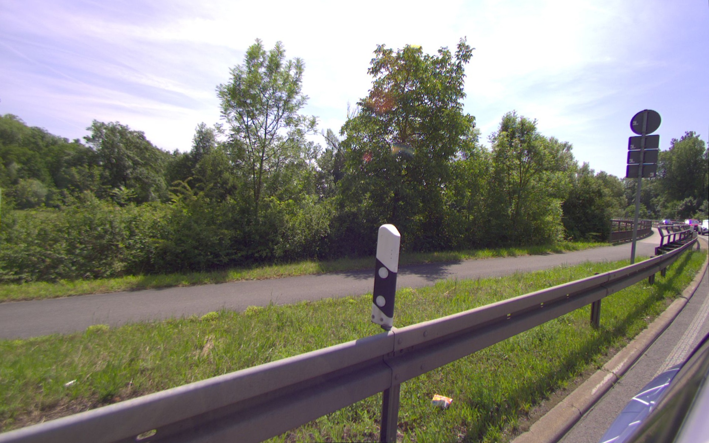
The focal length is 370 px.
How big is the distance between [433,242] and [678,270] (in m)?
6.89

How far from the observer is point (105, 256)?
27.3 ft

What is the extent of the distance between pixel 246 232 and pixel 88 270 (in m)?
3.57

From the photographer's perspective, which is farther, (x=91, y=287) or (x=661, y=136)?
(x=661, y=136)

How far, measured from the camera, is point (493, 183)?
14795 mm

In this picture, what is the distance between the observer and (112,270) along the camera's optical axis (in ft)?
27.2

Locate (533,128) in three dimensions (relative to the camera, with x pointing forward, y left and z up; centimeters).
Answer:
(1609, -805, 376)

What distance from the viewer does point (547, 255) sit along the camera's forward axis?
42.0ft

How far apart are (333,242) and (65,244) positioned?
6766 millimetres

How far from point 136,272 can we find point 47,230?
221 cm

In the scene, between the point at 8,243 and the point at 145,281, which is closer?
the point at 145,281

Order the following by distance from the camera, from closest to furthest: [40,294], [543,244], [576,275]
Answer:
1. [40,294]
2. [576,275]
3. [543,244]

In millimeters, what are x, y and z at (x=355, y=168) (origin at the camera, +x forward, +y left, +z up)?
(12556, -192, 1603)

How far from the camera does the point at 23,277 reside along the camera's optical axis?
299 inches

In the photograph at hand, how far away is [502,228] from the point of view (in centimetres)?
1455

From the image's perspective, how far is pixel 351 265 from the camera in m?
9.52

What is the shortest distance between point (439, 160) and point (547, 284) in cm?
532

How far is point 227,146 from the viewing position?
10698 millimetres

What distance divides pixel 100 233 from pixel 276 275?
4.62 m

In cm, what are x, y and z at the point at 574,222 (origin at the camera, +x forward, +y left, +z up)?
(4431, -2718, -54)

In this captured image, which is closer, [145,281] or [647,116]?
[145,281]

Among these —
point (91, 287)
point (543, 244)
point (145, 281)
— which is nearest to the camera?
point (91, 287)

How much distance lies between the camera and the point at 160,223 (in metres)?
9.45
